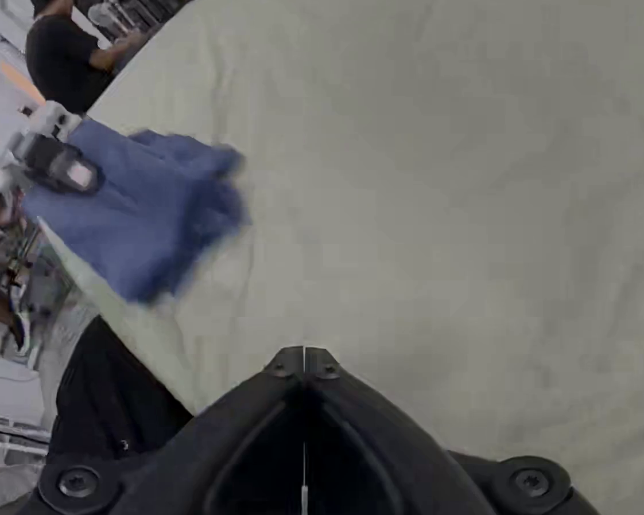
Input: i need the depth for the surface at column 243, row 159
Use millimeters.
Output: roughly 320 mm
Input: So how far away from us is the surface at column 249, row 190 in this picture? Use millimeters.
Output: roughly 298 mm
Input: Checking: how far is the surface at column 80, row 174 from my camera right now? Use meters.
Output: roughly 0.263 m
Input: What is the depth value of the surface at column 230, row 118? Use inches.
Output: roughly 14.3 in
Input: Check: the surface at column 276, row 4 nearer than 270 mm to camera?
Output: no
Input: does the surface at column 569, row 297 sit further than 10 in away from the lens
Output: no
